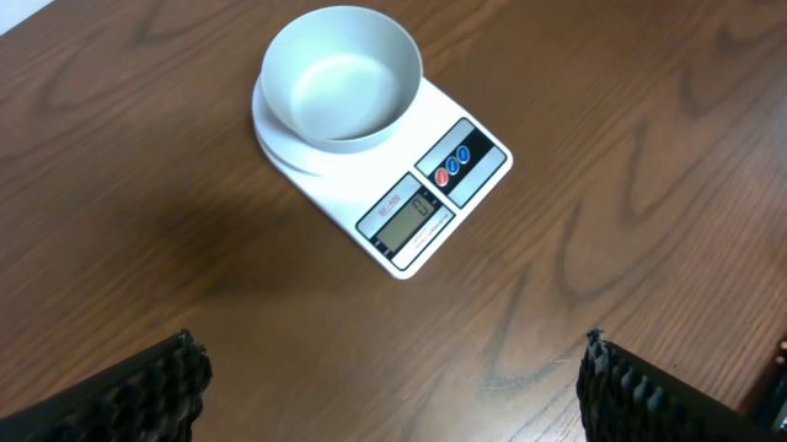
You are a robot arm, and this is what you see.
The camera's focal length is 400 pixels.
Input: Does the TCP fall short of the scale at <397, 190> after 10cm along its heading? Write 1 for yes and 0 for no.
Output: 1
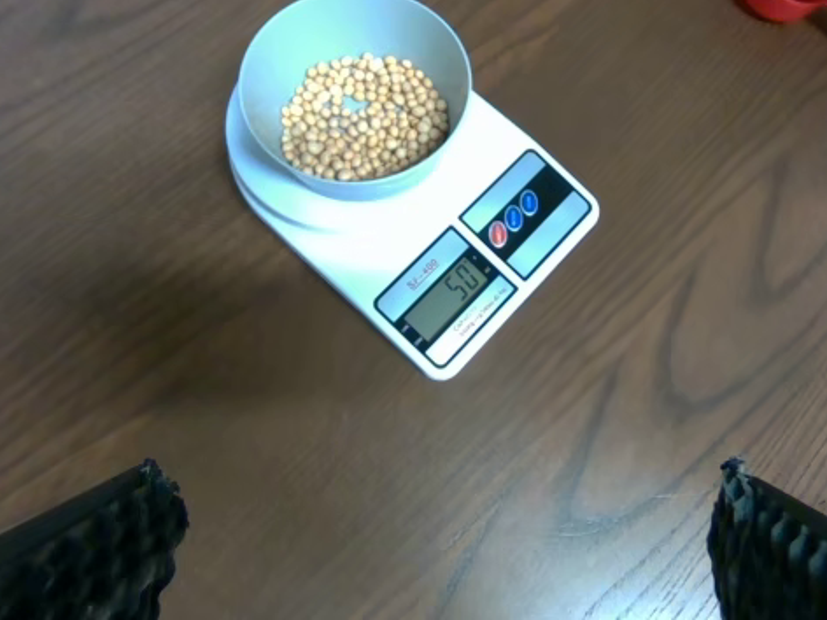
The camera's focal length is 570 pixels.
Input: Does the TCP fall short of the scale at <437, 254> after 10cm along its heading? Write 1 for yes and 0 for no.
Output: 1
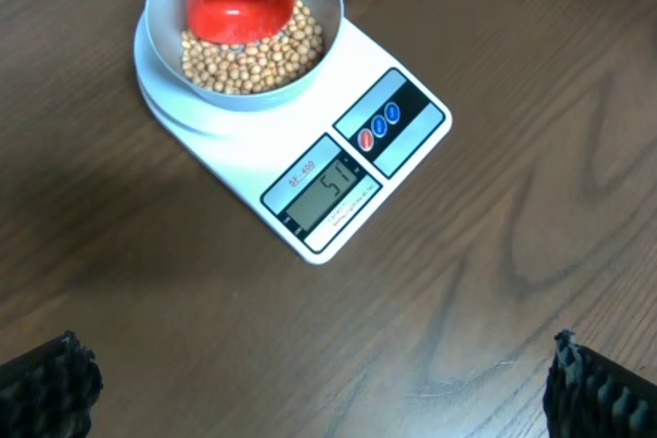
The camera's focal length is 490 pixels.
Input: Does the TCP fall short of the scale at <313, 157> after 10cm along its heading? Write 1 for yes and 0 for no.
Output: 1
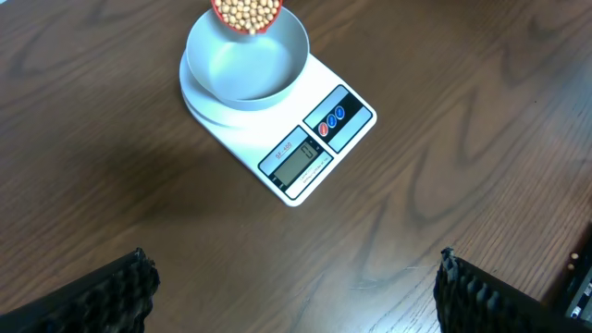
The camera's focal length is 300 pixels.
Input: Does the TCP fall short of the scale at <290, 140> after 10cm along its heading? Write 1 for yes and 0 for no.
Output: 1
